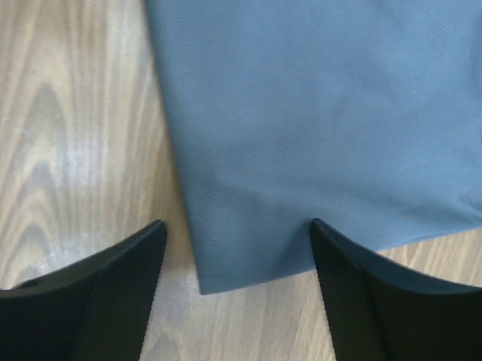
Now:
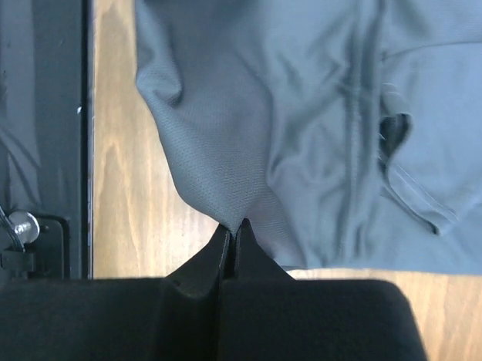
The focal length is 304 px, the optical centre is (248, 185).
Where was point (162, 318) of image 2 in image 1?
on the gripper
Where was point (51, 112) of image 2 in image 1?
out of view
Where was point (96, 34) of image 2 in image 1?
out of view
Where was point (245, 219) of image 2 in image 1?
moved
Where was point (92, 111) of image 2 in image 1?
out of view
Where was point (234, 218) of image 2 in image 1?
moved
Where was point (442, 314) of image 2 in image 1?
out of view
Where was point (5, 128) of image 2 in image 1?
out of view
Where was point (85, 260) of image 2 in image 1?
out of view
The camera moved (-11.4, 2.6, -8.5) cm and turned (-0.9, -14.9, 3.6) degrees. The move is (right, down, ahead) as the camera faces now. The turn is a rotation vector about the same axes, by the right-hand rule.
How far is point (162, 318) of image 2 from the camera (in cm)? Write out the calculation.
In image 1: it moves with the camera, so can't triangulate
Estimated depth: about 3.7 cm
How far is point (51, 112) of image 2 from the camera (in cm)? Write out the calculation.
In image 1: out of view, so can't triangulate
Estimated depth: about 24.9 cm
